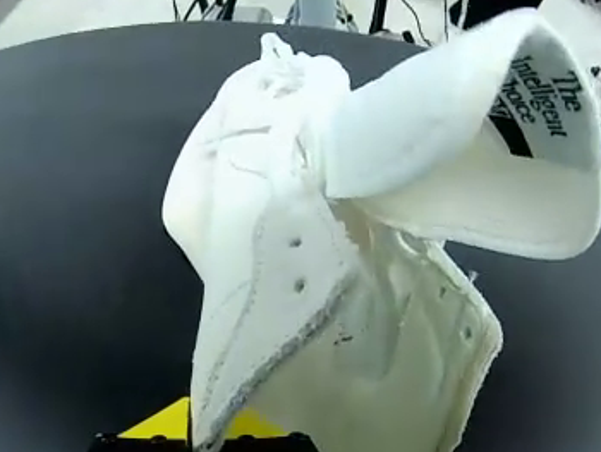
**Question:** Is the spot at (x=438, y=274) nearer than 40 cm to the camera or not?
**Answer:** Yes.

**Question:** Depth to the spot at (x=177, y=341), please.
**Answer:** ~21.9 cm.

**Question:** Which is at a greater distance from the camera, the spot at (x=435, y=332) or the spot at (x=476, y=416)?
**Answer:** The spot at (x=476, y=416).

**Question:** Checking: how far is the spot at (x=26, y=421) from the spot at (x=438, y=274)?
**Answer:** ~29.9 cm.

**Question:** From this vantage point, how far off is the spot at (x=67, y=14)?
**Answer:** ~164.4 cm.

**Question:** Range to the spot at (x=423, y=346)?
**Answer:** ~16.9 cm.

